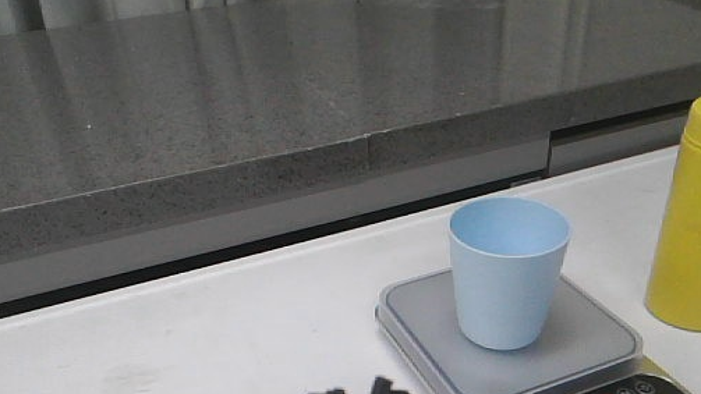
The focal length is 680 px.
[request] Is the gripper opening of 0.05 metres too narrow to fit around the cup?
[reply] yes
[request] Assuming the camera doesn't move, which way should the cup be pushed sideways so it sits in the horizontal centre of the image?
[reply] left
